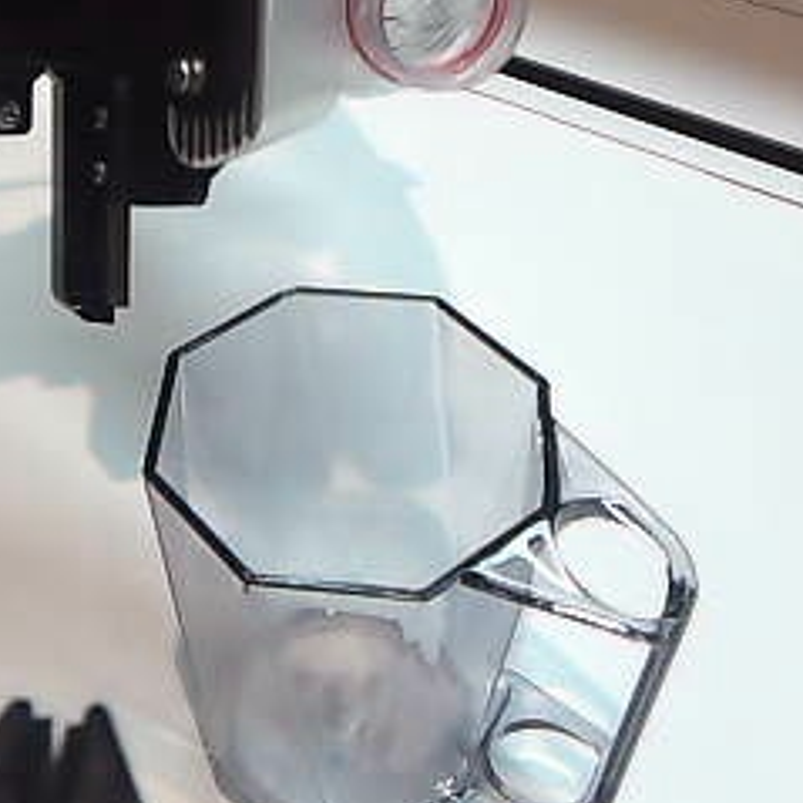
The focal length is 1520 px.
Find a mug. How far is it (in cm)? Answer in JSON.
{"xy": [371, 485], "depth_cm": 35.6}
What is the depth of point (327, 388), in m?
0.338
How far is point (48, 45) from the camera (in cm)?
31.9
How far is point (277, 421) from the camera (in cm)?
34.0
